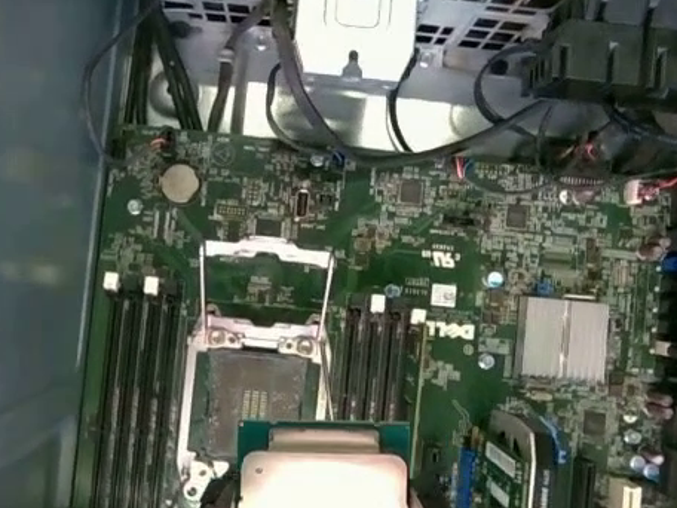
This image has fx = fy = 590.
Query: Say the depth of the spot at <150, 321>. Use centimetres. Digits only.
Result: 30.2
Query: Is the spot at <380, 170> at less than 70 cm from the camera?
Result: yes
Query: Quick sanity check: the spot at <140, 219> more than 24 cm out from the camera?
Result: yes
Query: Q: distance between the spot at <416, 406> and the spot at <140, 219> (centimetres)? Digits only.
Result: 17.7
Query: camera to the spot at <39, 375> longer than camera to the spot at <463, 349>?
Result: no
